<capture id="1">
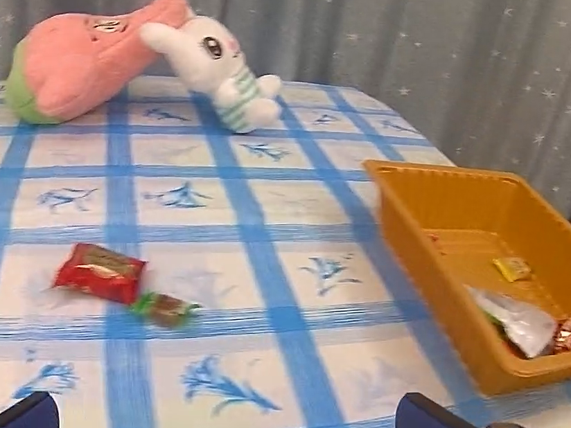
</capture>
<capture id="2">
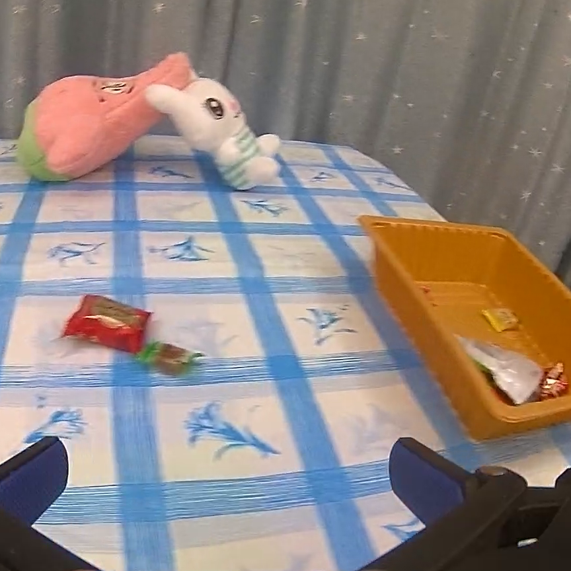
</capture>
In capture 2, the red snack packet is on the left.
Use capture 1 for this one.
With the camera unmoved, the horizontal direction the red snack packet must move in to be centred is right.
